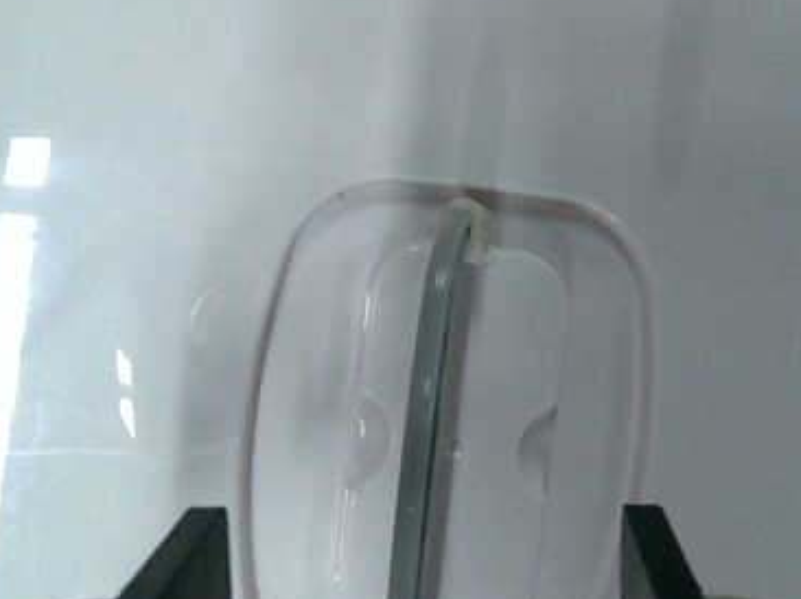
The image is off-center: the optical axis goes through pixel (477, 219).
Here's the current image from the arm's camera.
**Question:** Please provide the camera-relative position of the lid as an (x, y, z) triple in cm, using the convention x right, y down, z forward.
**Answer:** (-7.6, -3.5, 18.1)

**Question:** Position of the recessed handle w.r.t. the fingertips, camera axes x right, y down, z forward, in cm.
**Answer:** (0.1, -0.6, 3.9)

